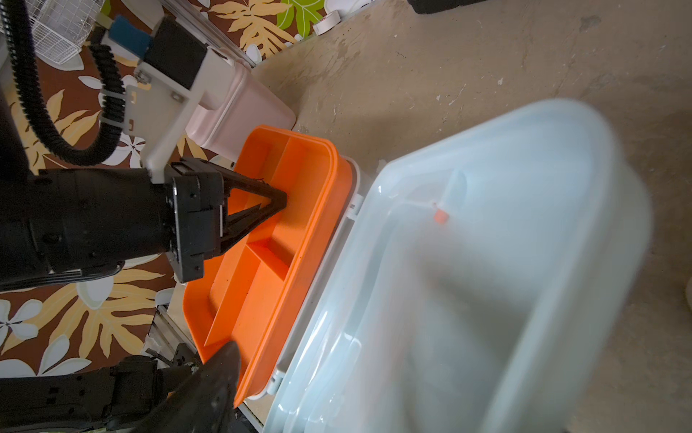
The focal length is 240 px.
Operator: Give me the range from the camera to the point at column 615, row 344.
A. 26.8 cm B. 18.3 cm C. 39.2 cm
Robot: B. 18.3 cm
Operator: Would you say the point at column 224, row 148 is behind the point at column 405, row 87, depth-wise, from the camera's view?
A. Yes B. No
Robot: A. Yes
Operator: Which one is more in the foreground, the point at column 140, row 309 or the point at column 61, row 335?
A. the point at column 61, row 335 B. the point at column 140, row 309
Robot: A. the point at column 61, row 335
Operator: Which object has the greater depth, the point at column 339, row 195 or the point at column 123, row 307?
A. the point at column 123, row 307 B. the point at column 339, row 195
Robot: A. the point at column 123, row 307
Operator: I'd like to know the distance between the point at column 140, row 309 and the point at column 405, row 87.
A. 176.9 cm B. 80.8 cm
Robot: B. 80.8 cm
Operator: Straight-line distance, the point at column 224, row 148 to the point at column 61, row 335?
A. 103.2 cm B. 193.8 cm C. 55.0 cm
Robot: C. 55.0 cm
